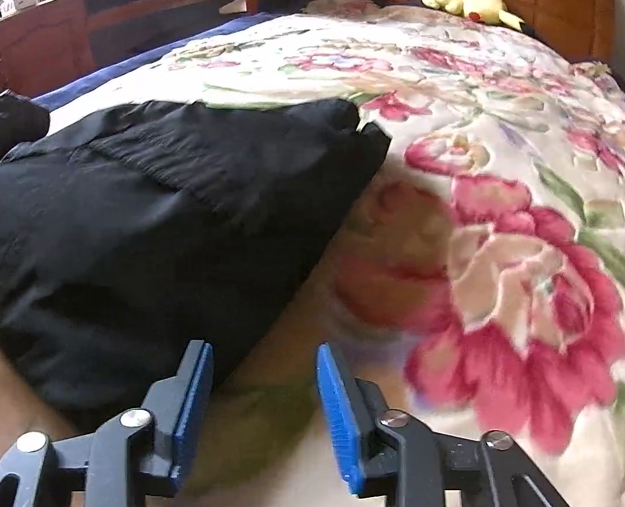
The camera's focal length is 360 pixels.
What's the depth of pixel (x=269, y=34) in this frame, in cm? 83.7 cm.
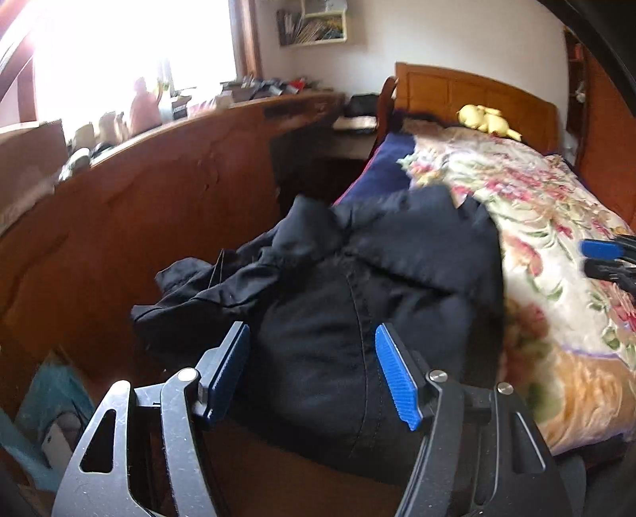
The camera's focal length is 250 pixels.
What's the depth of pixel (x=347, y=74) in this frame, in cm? 147.6 cm.
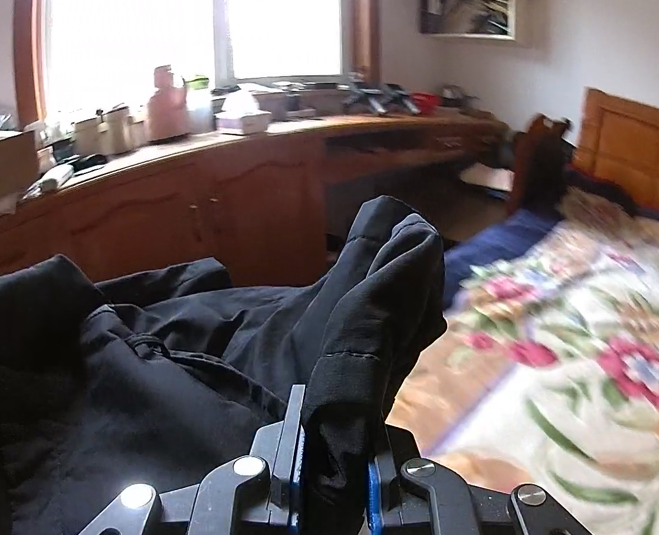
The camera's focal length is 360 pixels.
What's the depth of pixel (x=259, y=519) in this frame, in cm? 5.9 cm.
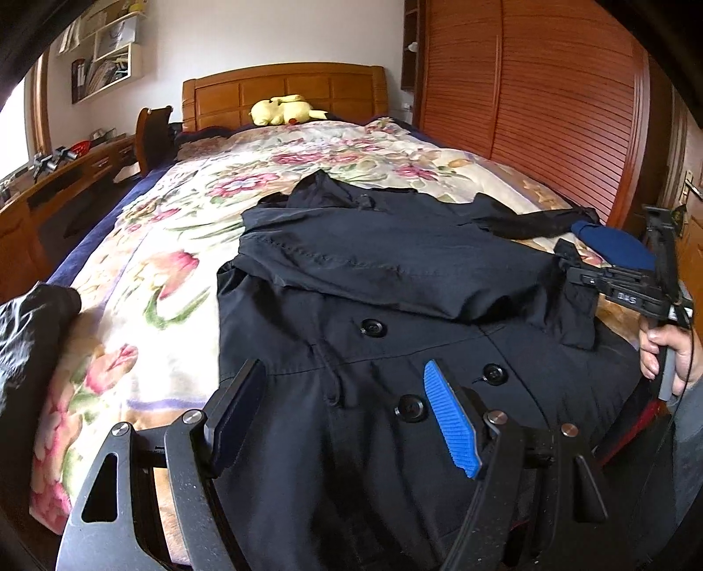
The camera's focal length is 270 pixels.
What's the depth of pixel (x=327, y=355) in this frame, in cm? 22.6 cm.
